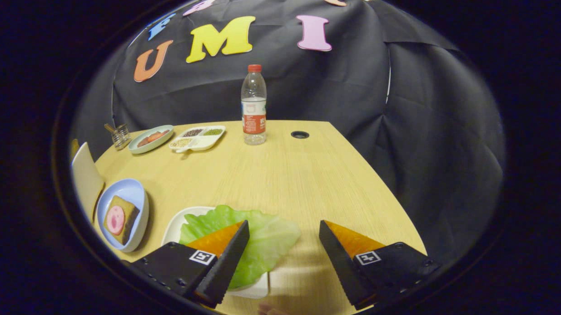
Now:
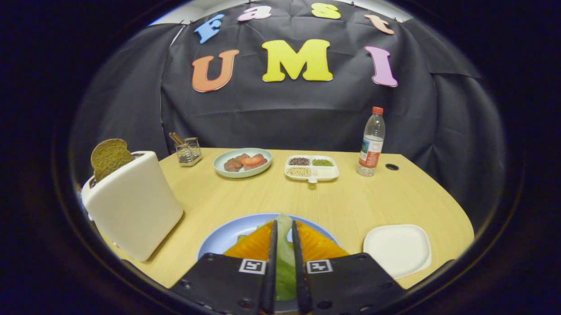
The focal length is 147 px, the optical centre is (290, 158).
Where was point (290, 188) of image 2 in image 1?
[167, 159]
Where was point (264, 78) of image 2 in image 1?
[187, 60]
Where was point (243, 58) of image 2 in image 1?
[174, 46]
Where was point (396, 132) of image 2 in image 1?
[332, 99]
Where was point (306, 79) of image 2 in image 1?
[225, 54]
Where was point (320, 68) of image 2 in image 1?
[240, 42]
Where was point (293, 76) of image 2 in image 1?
[213, 53]
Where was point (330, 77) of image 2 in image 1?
[249, 48]
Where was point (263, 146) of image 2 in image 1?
[185, 123]
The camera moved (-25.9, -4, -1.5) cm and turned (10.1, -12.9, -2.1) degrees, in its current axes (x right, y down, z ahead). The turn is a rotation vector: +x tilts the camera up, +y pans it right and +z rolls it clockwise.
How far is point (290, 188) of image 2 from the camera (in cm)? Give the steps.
Match in image 1: (167, 159)
Lens distortion: too large to triangulate
Depth by eye ≈ 36.8 cm
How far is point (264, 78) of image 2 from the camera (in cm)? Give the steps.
Match in image 1: (187, 60)
Lens distortion: too large to triangulate
Depth by eye ≈ 62.8 cm
